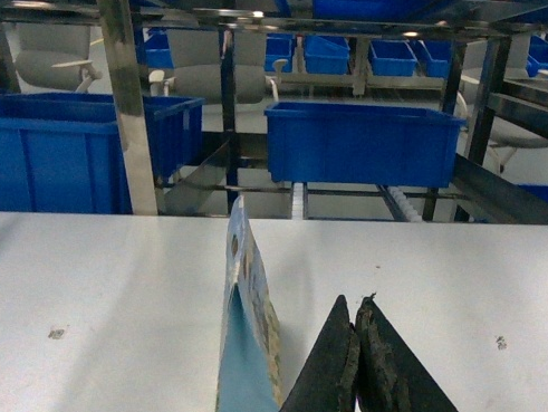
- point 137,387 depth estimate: 417 mm
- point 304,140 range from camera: 1040 mm
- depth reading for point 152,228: 651 mm
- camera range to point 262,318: 411 mm
